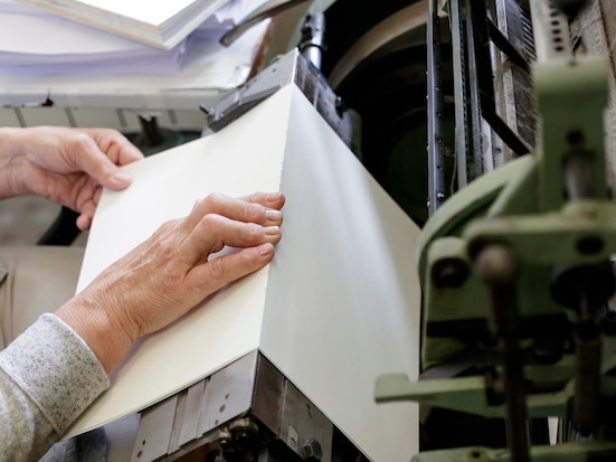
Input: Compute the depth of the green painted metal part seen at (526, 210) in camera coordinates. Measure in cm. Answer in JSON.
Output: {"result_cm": 103.4}
